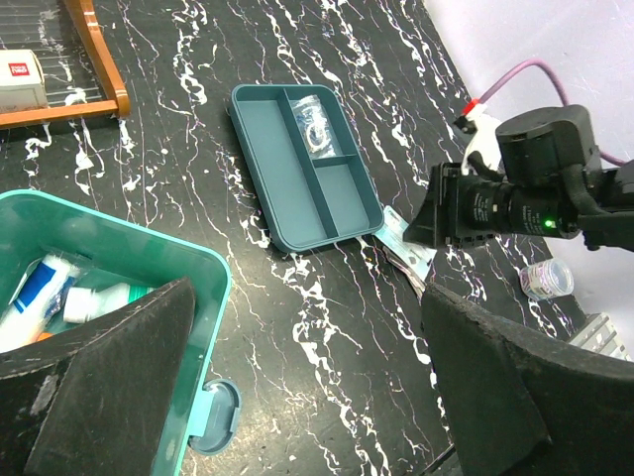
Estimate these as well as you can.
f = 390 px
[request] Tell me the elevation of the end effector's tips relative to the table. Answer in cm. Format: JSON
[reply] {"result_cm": 26.4}
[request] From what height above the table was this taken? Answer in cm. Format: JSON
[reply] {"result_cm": 39.6}
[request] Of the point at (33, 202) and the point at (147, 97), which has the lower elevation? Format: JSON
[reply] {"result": "point at (147, 97)"}
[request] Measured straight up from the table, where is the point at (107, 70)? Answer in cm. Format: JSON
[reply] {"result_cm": 4.4}
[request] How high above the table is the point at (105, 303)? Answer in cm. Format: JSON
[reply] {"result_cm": 4.3}
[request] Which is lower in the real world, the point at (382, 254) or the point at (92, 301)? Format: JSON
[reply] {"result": "point at (382, 254)"}
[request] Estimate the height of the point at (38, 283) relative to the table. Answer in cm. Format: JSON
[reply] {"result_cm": 3.9}
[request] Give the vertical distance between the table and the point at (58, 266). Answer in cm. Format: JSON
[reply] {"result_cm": 4.2}
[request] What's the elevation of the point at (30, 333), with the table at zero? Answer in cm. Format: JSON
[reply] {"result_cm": 3.4}
